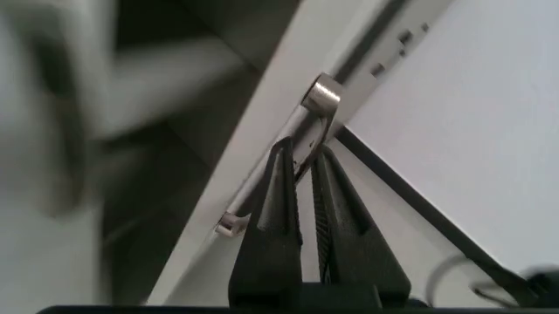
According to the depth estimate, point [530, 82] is 87.4 centimetres from the camera.
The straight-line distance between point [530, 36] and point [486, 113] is 24.8 centimetres.
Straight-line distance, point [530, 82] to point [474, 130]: 20.5 centimetres.
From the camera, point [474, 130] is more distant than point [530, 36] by 14.6 centimetres.
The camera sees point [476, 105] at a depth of 95.8 centimetres.
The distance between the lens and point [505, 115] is 89.6 centimetres.
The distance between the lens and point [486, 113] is 94.1 centimetres.
